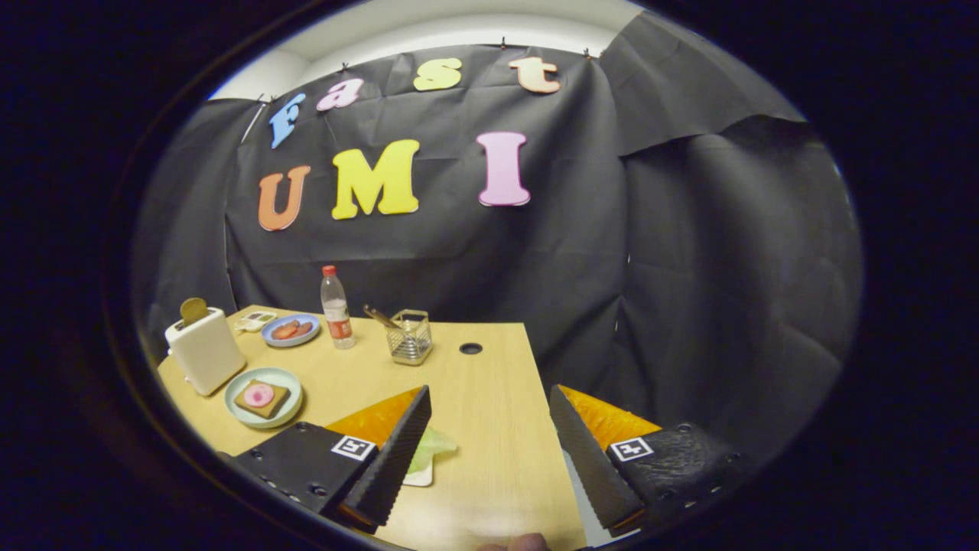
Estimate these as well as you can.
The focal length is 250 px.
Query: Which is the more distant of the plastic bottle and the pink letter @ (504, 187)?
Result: pink letter
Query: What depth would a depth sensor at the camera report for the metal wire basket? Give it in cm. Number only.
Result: 48.4
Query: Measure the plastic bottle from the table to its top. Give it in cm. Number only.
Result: 22.0
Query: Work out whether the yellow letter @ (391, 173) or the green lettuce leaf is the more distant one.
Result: yellow letter
